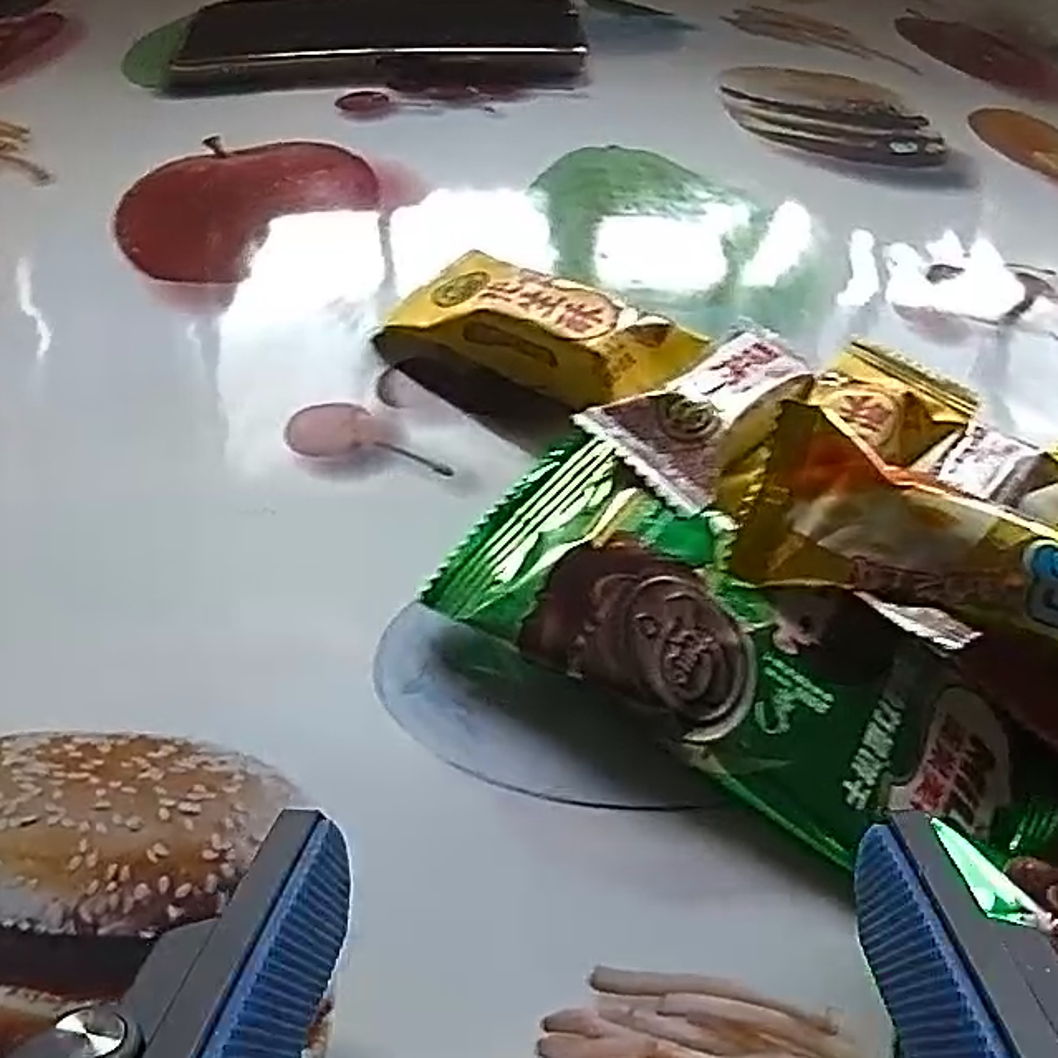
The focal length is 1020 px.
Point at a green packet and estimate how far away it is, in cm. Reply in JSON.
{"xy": [833, 721], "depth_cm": 17.9}
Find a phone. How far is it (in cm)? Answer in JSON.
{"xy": [393, 33], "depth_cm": 35.6}
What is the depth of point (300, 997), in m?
0.096
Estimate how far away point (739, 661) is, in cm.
18.4
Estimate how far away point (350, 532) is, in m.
0.211
